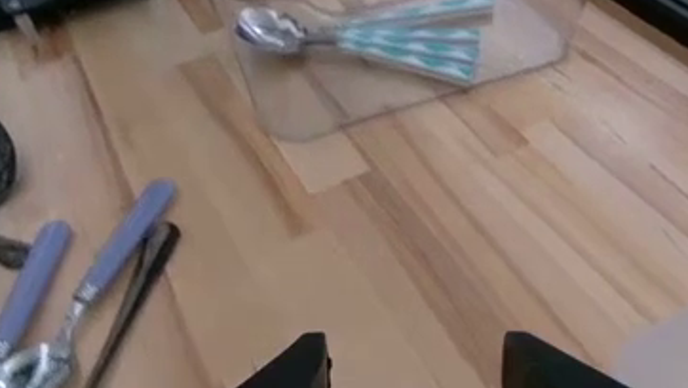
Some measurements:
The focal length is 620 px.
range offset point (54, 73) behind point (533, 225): 14.6 cm
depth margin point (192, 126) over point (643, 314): 13.2 cm
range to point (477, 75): 43.8 cm
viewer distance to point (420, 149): 39.5 cm
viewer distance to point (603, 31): 46.8 cm
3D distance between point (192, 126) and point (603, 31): 31.1 cm
